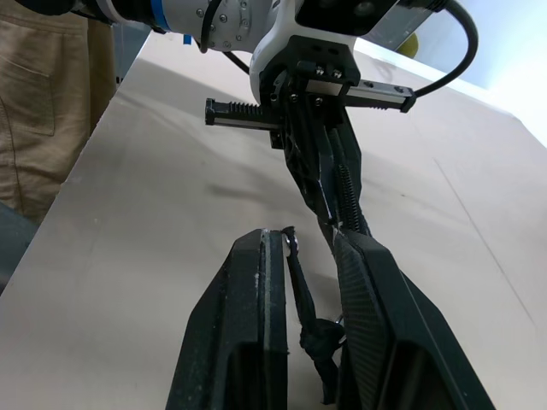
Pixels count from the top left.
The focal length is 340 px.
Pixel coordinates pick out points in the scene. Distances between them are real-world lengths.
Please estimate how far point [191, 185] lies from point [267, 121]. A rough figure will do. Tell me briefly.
Close to 10 centimetres.
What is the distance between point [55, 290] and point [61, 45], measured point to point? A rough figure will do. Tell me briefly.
Around 47 centimetres, point to point.
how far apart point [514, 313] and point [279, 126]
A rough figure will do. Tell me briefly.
roughly 29 centimetres
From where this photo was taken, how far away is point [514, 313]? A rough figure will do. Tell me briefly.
Estimated at 31 centimetres.
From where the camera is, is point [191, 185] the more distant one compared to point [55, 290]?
yes
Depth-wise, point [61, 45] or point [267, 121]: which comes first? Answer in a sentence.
Point [267, 121] is nearer.
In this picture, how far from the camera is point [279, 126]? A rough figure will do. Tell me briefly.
About 19 centimetres.
